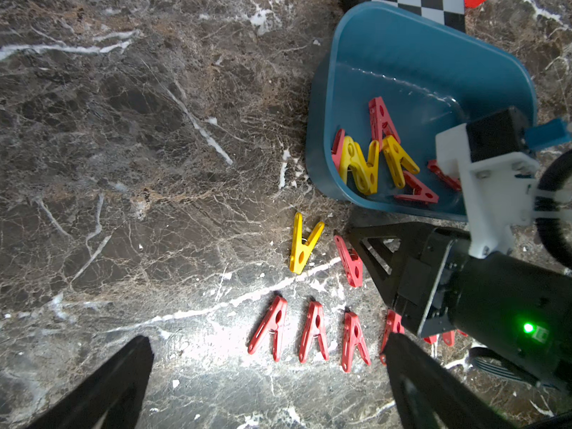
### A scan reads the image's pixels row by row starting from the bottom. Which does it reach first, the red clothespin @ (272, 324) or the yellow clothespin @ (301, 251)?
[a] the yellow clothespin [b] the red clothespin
[b] the red clothespin

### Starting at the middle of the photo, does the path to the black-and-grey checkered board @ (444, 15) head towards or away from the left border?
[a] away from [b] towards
[a] away from

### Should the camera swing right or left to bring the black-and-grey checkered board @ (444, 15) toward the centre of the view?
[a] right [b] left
[a] right

